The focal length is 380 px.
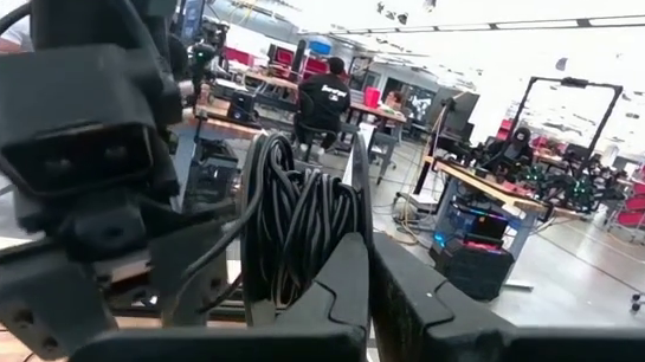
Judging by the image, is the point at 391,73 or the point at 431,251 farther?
the point at 391,73

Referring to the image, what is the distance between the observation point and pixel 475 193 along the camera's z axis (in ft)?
10.92

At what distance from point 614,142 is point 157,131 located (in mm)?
5646

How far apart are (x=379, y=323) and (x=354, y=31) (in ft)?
18.94

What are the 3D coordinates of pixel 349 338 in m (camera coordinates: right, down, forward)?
(0.003, 0.015, 0.035)

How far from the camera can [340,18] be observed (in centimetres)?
535.6

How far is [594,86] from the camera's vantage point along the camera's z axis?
3183 mm

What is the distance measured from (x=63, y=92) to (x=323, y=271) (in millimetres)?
118

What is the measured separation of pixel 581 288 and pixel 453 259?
67.75 inches

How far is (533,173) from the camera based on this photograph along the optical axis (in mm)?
3270

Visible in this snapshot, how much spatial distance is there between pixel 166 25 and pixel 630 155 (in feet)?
18.66

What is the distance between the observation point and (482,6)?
4499 mm

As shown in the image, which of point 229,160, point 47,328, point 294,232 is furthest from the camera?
point 229,160

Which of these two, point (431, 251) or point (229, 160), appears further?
point (431, 251)

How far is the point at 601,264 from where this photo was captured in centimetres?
407.1

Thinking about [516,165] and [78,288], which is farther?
[516,165]

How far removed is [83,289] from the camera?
147 mm

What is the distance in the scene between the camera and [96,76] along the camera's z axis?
0.455ft

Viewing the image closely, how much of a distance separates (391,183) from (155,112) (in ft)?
15.51

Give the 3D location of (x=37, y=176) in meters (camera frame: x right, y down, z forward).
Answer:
(-0.104, -0.001, 0.140)

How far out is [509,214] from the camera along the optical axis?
3060mm

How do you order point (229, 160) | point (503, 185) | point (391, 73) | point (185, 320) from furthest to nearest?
point (391, 73), point (503, 185), point (229, 160), point (185, 320)

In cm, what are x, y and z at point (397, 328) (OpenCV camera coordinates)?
(1.4, 2.8, 7.2)
